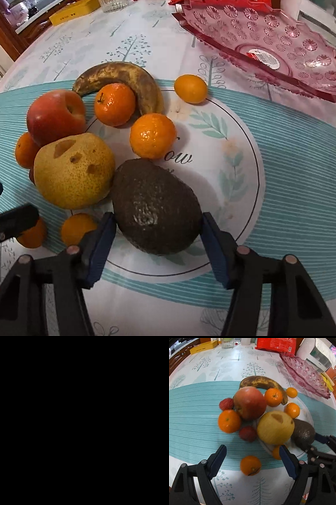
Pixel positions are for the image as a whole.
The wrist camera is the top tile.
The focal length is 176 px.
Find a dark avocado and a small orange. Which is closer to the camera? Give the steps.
Dark avocado: at (155, 206), depth ≈ 10.2 cm
Small orange: at (191, 88), depth ≈ 15.9 cm
Depths: 10.2 < 15.9
Answer: dark avocado
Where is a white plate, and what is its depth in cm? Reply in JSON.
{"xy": [239, 155], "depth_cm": 15.5}
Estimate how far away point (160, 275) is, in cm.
13.0
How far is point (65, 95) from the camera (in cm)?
14.9
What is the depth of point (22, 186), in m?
0.18
